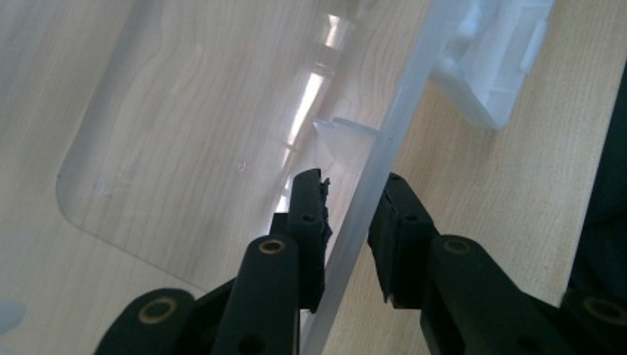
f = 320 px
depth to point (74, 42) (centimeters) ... 20.7
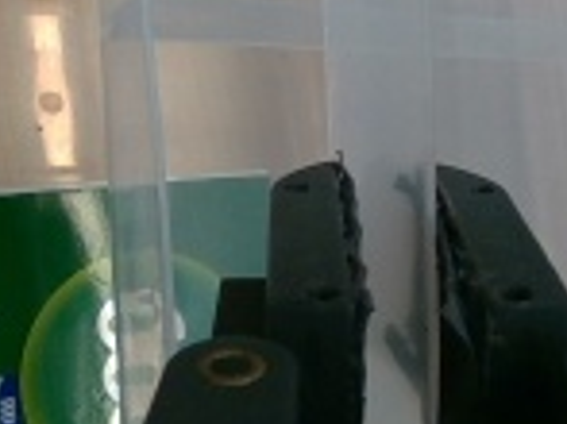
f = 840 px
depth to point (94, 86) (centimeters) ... 26.8
